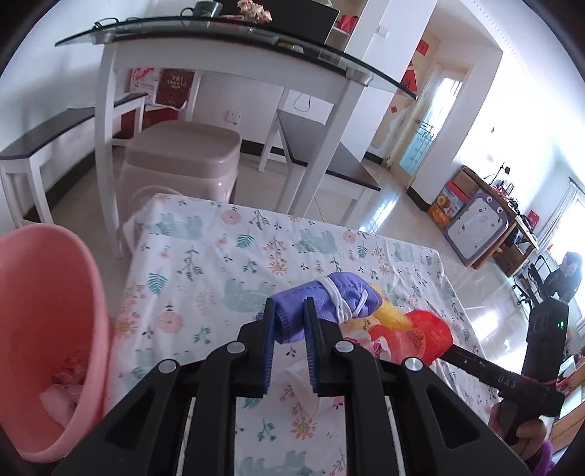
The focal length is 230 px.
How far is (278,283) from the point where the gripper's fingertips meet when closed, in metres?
0.109

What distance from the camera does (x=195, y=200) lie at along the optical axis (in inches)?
10.60

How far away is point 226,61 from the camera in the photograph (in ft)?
1.115

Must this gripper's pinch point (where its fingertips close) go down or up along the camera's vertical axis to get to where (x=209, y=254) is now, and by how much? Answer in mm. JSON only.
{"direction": "up", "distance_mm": 29}

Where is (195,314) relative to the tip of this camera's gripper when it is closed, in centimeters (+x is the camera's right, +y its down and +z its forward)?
(-8.4, 2.3, 5.0)

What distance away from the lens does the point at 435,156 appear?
2.037 m

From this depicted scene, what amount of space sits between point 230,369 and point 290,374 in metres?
0.119

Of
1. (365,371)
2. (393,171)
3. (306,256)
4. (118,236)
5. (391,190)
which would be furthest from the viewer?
(393,171)

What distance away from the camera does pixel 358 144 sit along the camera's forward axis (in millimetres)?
1694

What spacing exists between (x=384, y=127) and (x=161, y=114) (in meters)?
2.783

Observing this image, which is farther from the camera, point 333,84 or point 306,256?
point 333,84

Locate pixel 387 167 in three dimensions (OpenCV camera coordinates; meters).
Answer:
(1.447, -1.215, 3.018)

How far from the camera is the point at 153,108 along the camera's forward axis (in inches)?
42.78

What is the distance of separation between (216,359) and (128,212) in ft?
1.829

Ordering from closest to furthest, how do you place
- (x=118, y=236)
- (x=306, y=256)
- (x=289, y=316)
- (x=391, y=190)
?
(x=289, y=316)
(x=306, y=256)
(x=118, y=236)
(x=391, y=190)

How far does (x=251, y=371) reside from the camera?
0.228ft

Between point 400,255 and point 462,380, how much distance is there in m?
0.241

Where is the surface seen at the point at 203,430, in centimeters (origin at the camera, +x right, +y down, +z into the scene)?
(-2.3, 4.7, 4.1)

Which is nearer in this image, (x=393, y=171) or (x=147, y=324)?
(x=147, y=324)

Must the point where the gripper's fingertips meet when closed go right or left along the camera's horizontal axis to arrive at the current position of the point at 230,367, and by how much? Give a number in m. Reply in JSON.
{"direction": "left", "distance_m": 0.020}

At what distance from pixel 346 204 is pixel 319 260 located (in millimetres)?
1444

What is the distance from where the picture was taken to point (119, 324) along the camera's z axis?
13.6 cm

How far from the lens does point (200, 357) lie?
156mm

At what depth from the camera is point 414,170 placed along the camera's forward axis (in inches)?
102.09

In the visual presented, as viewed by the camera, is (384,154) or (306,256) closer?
(306,256)

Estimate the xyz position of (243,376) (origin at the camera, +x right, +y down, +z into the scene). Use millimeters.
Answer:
(-16, 44, 67)

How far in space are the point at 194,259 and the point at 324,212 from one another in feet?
4.172
